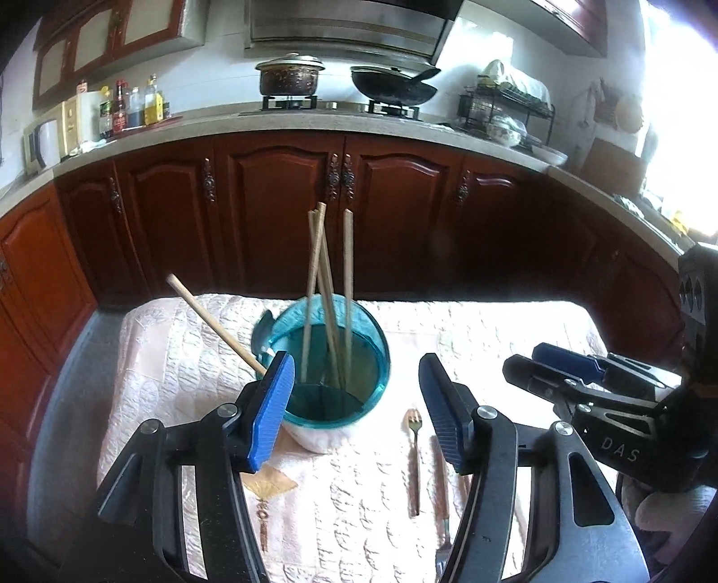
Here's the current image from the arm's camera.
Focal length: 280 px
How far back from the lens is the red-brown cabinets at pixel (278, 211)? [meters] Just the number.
0.836

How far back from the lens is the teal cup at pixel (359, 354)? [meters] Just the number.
0.271

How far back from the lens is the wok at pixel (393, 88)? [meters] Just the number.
0.749

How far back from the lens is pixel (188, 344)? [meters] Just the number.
0.322

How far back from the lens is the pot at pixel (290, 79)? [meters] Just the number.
0.691

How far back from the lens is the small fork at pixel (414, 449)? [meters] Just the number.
0.285

